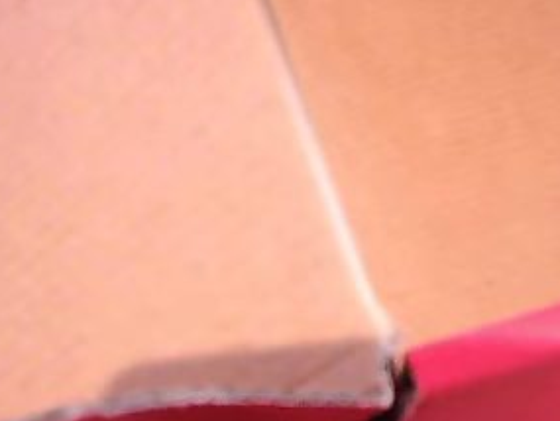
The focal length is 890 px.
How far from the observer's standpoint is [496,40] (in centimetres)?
22.3

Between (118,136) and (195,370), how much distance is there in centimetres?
4.0

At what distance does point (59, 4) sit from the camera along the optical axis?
0.149 metres

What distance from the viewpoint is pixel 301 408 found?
0.101 metres

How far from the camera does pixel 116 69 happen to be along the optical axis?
0.135 meters

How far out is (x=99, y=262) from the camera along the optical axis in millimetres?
123

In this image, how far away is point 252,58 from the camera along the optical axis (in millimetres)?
121

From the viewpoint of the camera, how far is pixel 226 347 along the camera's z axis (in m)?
0.105

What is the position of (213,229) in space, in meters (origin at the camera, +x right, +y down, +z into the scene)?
(-0.008, 0.002, 0.113)

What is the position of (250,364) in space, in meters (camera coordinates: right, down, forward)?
(-0.003, 0.018, 0.102)

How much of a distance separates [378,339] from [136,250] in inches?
1.57

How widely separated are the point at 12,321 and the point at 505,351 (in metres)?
0.071

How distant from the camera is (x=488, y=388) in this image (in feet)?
0.321

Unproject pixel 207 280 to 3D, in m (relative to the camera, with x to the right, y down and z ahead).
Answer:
(-0.009, 0.009, 0.111)

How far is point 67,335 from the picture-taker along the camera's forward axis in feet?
0.395

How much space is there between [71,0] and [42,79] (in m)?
0.014

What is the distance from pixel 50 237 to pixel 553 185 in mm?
120
